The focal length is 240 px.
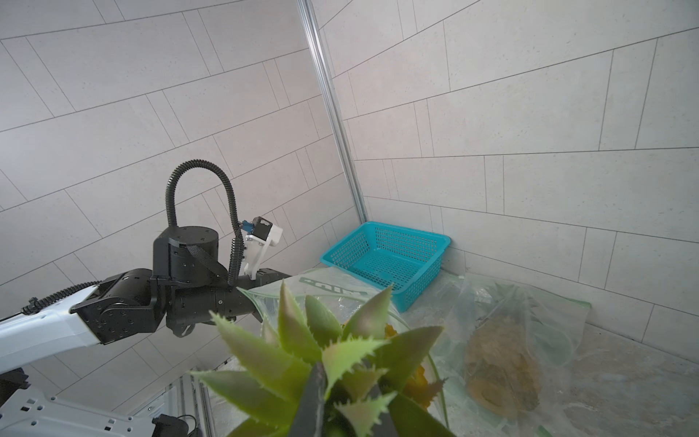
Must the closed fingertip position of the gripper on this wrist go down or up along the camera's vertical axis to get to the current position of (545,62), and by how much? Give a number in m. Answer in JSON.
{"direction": "up", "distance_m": 0.295}

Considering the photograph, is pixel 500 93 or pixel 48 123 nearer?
pixel 500 93

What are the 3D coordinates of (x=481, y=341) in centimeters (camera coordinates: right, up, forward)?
(24.8, -17.7, 42.3)

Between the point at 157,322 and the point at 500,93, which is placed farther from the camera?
the point at 500,93

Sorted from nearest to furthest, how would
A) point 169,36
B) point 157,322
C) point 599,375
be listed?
point 157,322, point 599,375, point 169,36

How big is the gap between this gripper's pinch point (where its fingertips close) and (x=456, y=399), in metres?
0.49

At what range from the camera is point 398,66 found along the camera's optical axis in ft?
1.87

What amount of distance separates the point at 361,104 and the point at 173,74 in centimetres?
48.4

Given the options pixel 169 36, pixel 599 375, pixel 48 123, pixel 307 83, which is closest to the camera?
pixel 599 375

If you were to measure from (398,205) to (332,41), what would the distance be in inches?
18.83

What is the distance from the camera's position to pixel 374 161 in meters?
0.78

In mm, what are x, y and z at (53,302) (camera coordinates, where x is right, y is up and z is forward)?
(-358, -82, 307)

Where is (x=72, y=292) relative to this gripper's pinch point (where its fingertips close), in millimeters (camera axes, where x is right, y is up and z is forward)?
(-349, -23, 225)

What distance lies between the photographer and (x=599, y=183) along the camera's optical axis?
39.8 cm

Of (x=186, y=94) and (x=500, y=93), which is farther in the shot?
(x=186, y=94)

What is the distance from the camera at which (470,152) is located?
53.1 centimetres

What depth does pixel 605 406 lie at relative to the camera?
38.8 cm

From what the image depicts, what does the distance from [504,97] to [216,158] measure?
684mm

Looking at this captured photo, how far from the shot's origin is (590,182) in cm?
40.6

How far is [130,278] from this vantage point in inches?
12.55

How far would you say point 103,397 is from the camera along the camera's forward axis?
0.65 meters

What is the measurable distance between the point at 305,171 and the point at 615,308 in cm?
80.0

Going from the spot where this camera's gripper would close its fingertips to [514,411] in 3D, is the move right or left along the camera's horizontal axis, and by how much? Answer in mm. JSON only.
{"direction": "right", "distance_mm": 268}

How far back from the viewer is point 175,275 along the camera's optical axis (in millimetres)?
316

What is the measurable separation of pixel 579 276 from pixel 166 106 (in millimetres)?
980

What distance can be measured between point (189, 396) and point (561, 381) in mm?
859

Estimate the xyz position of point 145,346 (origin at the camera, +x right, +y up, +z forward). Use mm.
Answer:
(-537, -295, 680)
